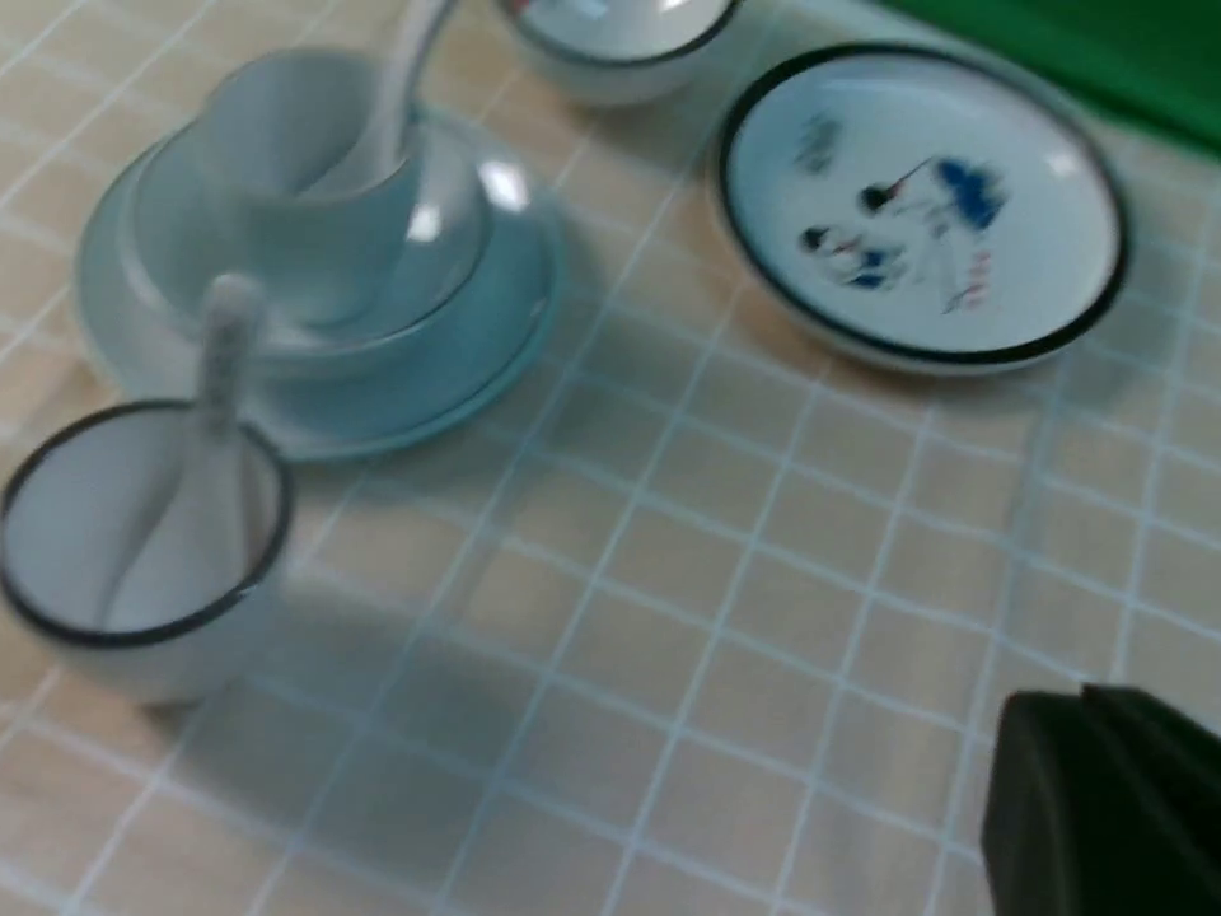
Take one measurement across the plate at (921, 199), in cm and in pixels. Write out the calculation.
True size ≈ 18.6 cm
Edge pixels: (720, 209), (1123, 209)
Size in the image = 1123 − 720 = 403 px
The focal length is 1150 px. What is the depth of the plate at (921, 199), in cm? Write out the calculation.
Depth = focal length × true size / size in the image = 1150 × 18.6 / 403 = 53.1 cm
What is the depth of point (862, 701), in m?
0.401
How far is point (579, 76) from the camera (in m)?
0.485
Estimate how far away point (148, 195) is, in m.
0.456
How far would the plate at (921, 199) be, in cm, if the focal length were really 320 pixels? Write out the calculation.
Depth = focal length × true size / size in the image = 320 × 18.6 / 403 = 14.8 cm
